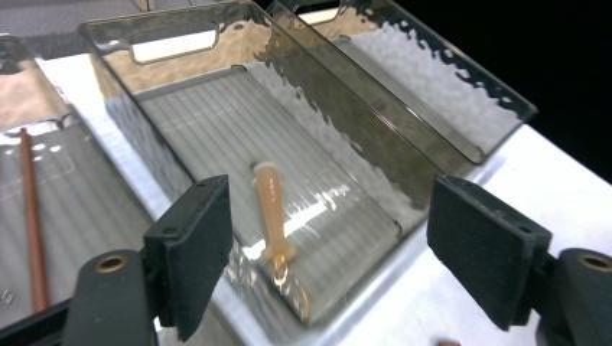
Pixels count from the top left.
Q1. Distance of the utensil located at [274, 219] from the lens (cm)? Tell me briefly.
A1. The utensil located at [274, 219] sits 24.7 centimetres from the camera.

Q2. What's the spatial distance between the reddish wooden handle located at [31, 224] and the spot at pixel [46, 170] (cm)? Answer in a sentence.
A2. A string stretched from the reddish wooden handle located at [31, 224] to the spot at pixel [46, 170] would measure 4.5 centimetres.

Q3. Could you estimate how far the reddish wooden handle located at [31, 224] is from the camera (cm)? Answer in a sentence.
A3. The depth of the reddish wooden handle located at [31, 224] is 20.3 centimetres.

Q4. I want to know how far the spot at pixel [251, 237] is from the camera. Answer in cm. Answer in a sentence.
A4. In camera coordinates, the spot at pixel [251, 237] has a depth of 24.1 centimetres.

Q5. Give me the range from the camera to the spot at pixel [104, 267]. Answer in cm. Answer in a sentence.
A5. In this image, the depth of the spot at pixel [104, 267] is roughly 6.4 centimetres.

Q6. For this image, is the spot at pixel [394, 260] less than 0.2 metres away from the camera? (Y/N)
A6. N

